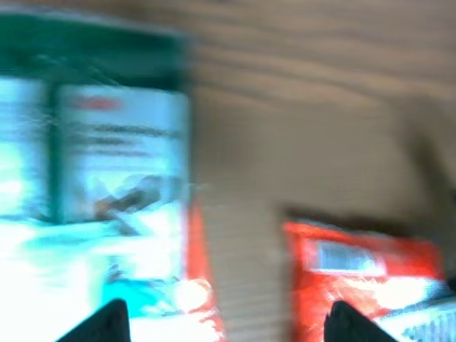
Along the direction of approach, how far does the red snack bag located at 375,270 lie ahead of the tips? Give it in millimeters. In the pointing direction, the distance still to close between the jaws and the red snack bag located at 375,270 is 124 millimeters.
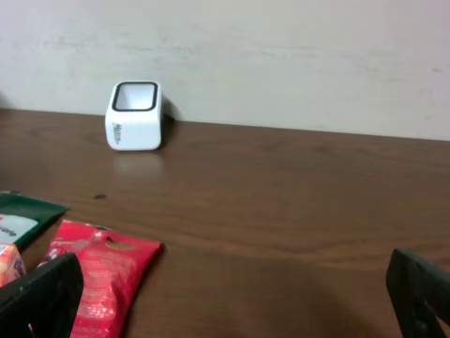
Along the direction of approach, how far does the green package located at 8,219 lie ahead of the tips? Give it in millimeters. In the pointing direction, the distance still to close between the jaws and the green package located at 8,219 is 206 millimeters.
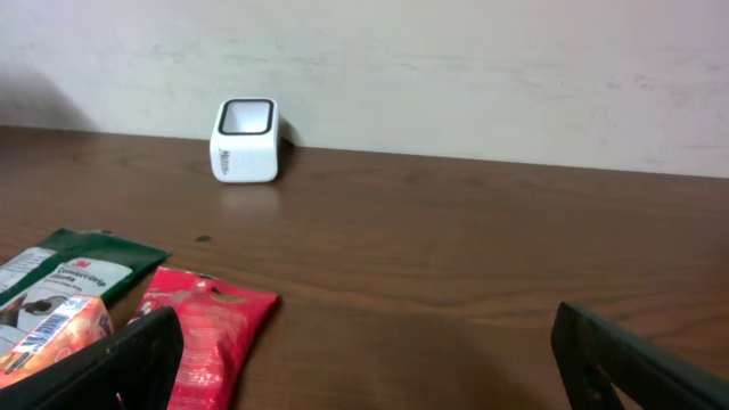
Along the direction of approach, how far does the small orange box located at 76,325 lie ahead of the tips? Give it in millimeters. In the pointing direction, the distance still to close between the jaws and the small orange box located at 76,325 is 110 millimeters.
